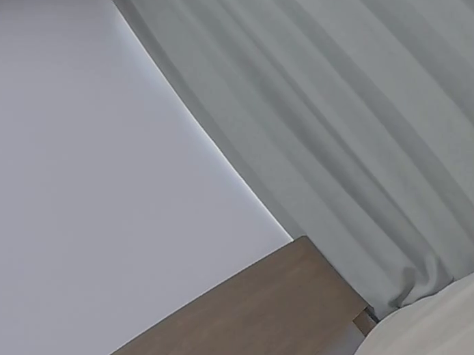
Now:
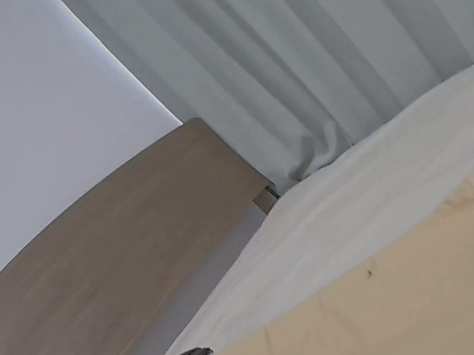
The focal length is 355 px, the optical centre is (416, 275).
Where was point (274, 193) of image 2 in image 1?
[374, 317]
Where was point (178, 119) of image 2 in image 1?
[288, 235]
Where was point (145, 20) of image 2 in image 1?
[263, 142]
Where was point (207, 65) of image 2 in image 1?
[319, 192]
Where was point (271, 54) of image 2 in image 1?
[379, 187]
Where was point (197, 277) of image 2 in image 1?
out of view
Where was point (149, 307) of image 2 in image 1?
out of view
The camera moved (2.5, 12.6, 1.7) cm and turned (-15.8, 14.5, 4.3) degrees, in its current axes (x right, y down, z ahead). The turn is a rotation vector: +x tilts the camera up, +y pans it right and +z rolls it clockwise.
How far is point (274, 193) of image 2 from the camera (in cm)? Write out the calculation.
Match in image 1: (374, 317)
Lens distortion: too large to triangulate
Depth ≈ 131.2 cm
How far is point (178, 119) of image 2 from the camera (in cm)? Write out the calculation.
Match in image 1: (288, 235)
Lens distortion: too large to triangulate
Depth ≈ 113.5 cm
